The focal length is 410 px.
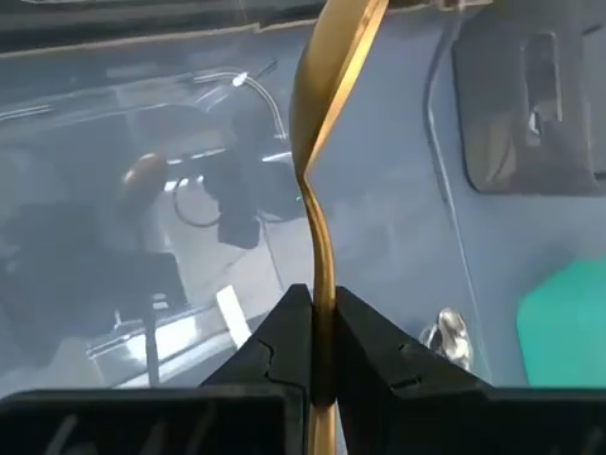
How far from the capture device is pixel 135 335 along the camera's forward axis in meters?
0.17

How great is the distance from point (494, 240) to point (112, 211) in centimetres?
26.2

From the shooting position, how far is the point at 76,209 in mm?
160

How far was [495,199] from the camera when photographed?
30.9cm

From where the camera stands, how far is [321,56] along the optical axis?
9.3 centimetres

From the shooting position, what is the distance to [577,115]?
223mm

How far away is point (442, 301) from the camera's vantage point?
27.8cm

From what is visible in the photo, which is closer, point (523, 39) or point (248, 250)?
point (248, 250)

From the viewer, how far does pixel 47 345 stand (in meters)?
0.15

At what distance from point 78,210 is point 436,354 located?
0.15 meters

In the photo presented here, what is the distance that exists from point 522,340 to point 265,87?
0.27 m

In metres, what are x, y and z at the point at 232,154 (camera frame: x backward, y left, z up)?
(-0.196, 0.034, 0.035)

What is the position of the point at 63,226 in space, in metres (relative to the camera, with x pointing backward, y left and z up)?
(-0.157, 0.095, 0.000)

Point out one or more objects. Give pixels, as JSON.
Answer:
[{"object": "all-gold metal spoon", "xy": [331, 114]}]

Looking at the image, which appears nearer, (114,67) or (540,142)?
(114,67)

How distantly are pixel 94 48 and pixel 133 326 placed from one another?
0.384 feet

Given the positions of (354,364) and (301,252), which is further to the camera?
(301,252)

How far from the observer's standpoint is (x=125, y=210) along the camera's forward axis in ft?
0.56
